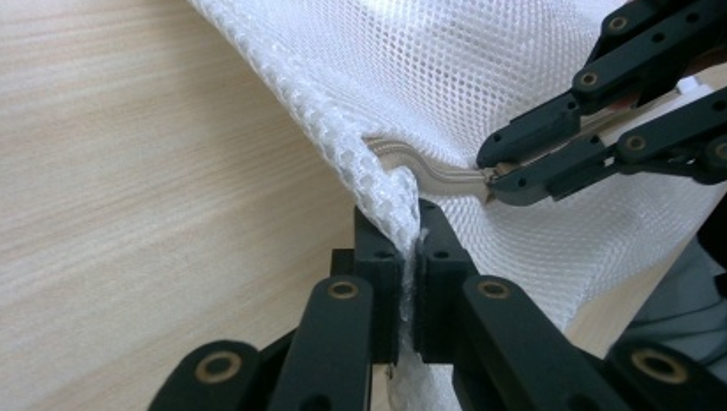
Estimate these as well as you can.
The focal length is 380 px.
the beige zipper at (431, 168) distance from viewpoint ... 5.5 inches
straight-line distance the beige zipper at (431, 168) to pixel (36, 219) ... 5.0 inches
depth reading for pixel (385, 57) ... 7.5 inches
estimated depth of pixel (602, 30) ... 5.7 inches
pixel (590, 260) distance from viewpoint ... 7.0 inches
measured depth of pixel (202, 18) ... 6.6 inches
